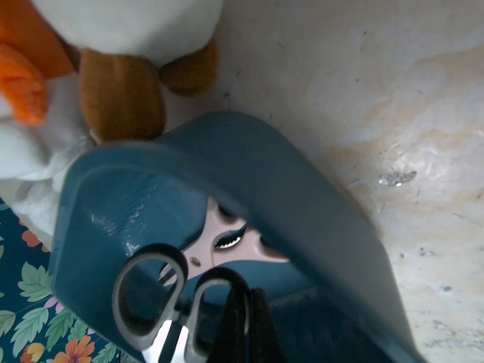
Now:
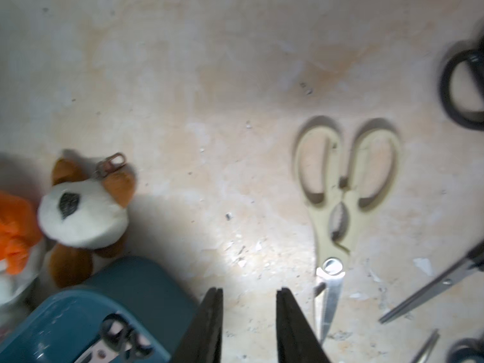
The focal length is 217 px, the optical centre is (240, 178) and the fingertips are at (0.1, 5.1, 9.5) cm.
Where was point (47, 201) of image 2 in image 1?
out of view
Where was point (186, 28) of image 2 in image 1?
out of view
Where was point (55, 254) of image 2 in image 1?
[88, 80]
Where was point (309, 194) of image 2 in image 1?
out of view
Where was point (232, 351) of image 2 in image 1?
[423, 277]
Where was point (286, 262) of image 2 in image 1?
out of view
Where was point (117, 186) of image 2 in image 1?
out of view
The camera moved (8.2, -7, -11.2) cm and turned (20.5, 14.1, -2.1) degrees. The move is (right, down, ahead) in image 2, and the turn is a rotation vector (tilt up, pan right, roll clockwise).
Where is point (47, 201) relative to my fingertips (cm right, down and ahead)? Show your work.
In image 1: out of view, so can't triangulate
Estimated depth ≈ 17.8 cm
Right of the camera ≈ -16.0 cm
Down from the camera ≈ 1.7 cm
From the fingertips = (right, down, depth) - fingertips = (-16.0, 1.7, 17.8) - (0.1, 5.1, 9.5) = (-16.1, -3.4, 8.3) cm
Between the fingers? no
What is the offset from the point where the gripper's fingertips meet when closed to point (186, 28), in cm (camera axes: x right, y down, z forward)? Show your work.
In image 1: out of view, so can't triangulate
Estimated depth ≈ 17.3 cm
Right of the camera ≈ -4.4 cm
Down from the camera ≈ -11.2 cm
From the fingertips = (right, down, depth) - fingertips = (-4.4, -11.2, 17.3) - (0.1, 5.1, 9.5) = (-4.5, -16.3, 7.8) cm
Between the fingers? no
